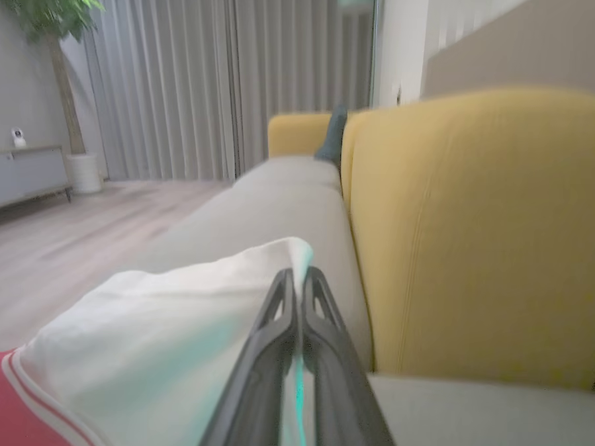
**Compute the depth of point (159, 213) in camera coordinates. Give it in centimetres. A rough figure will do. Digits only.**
246

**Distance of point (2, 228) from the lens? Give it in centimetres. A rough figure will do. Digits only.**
216

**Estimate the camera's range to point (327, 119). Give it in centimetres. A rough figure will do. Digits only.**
261

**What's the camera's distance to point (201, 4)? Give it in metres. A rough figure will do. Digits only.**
3.34

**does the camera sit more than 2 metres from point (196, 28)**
yep

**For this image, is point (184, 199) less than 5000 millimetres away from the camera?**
yep

